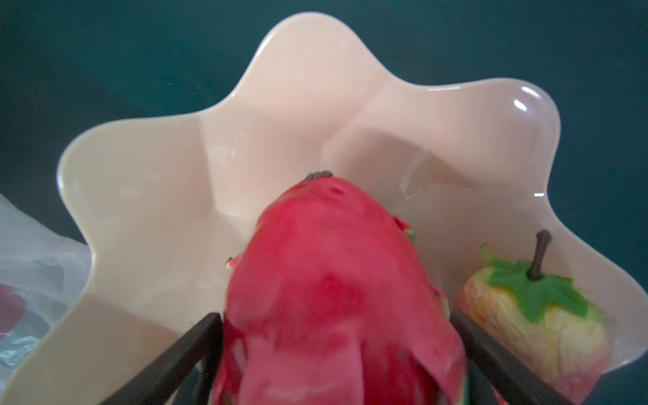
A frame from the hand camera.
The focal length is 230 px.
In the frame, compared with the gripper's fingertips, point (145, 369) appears lower.
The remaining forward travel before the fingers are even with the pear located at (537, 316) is 0.8 cm.
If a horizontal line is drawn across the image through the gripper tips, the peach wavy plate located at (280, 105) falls above it.
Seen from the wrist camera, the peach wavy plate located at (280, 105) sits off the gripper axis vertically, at 7.2 cm up.
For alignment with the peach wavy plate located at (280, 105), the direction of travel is left.
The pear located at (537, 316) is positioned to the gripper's right.
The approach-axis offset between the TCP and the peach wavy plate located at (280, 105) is 8.3 cm.
